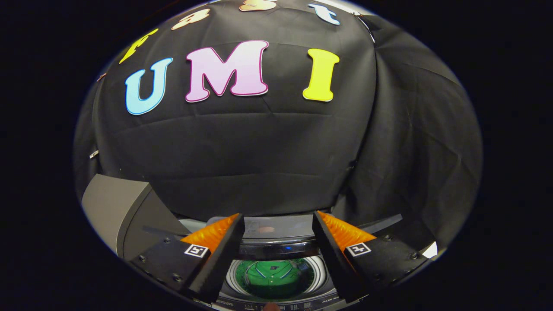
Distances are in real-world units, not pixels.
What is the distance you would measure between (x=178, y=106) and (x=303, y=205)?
101.8 cm

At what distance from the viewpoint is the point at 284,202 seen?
90.4 cm

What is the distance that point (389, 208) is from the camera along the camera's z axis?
0.560m

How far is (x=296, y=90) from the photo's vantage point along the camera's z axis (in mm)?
535

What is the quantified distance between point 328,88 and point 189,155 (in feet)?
2.520

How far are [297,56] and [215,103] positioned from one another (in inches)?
16.58

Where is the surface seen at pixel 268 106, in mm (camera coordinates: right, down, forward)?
(-44, -265, 560)

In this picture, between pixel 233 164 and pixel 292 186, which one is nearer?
pixel 233 164

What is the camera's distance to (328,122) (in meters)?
0.640

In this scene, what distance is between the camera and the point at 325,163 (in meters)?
0.775

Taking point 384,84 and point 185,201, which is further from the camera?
point 185,201

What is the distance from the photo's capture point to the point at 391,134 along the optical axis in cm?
53.0

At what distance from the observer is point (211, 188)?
2.442 feet

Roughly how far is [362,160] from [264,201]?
672 mm

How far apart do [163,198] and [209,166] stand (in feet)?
1.815

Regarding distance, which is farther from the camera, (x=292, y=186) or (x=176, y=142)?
(x=292, y=186)

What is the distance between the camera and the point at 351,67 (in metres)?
0.477

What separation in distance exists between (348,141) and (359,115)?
0.608ft

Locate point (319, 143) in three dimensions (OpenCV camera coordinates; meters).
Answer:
(0.208, -0.104, 0.698)

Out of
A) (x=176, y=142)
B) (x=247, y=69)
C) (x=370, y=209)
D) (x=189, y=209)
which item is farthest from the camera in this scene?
(x=189, y=209)

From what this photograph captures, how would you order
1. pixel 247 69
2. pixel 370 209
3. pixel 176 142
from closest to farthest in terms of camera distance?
pixel 247 69 → pixel 176 142 → pixel 370 209

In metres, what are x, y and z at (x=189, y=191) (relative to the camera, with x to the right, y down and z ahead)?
(-0.547, 0.212, 0.727)

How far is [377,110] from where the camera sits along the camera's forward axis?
22.63 inches
